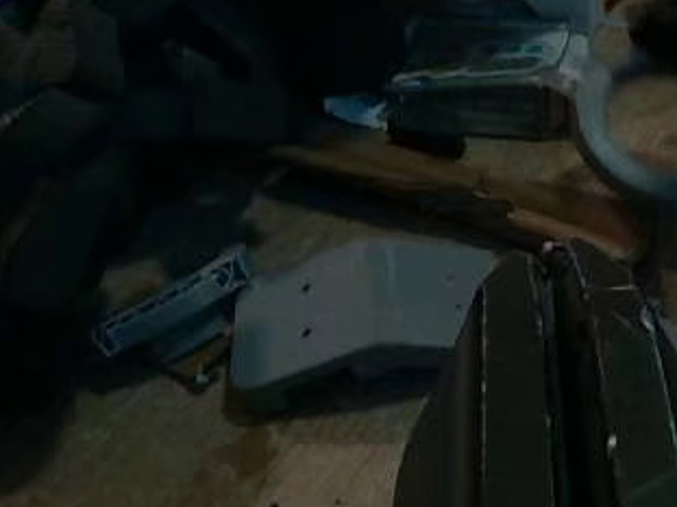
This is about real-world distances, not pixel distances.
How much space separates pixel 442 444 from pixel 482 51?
1.032 feet

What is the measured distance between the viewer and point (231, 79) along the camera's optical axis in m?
0.320

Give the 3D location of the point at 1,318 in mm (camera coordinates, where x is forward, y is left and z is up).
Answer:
(232, 79, -15)

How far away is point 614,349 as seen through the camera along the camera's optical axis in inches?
3.07

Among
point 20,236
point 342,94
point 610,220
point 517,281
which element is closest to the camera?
point 517,281

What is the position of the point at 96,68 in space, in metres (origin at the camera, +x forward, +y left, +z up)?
(0.257, 0.066, 0.052)

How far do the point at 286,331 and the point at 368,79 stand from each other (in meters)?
0.151

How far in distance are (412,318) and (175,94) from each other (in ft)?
0.375

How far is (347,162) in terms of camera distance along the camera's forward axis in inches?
13.06

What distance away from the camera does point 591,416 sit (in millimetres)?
75

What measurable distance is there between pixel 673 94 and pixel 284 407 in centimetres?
20.3

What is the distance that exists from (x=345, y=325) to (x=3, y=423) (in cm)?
9.5

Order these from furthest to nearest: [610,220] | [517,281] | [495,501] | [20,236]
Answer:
[610,220]
[20,236]
[517,281]
[495,501]

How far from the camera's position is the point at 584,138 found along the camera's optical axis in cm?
29.3

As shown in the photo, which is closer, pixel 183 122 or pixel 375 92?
pixel 183 122

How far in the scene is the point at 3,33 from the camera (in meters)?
0.276

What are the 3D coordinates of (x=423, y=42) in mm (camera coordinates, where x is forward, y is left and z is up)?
(385, -37, 92)

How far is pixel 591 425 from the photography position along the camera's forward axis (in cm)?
7.4

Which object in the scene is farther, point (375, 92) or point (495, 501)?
point (375, 92)

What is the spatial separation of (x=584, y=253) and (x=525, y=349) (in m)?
0.015

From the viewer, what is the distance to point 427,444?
0.083 meters

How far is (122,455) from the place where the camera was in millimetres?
246

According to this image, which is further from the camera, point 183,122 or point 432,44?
point 432,44
